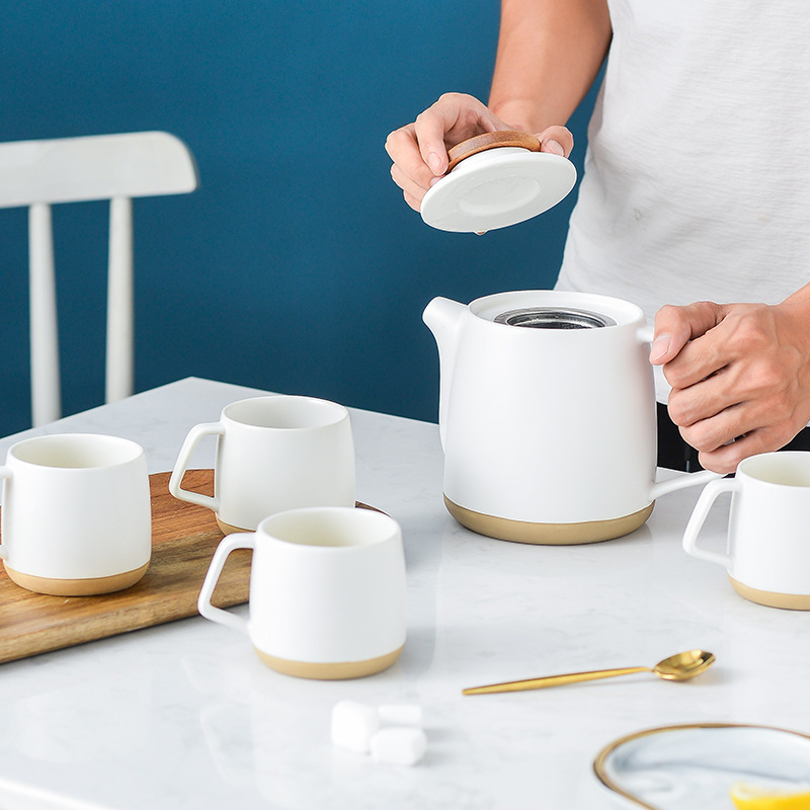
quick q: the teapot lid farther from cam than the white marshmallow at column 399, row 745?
yep

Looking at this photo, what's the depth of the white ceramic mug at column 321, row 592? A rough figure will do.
The camera is 0.91 metres from the white ceramic mug at column 321, row 592.

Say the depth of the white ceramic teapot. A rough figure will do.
Around 1.10 metres.

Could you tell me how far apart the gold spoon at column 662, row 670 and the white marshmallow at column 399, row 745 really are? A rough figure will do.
Close to 0.17 metres.

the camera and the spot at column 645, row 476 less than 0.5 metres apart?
nope

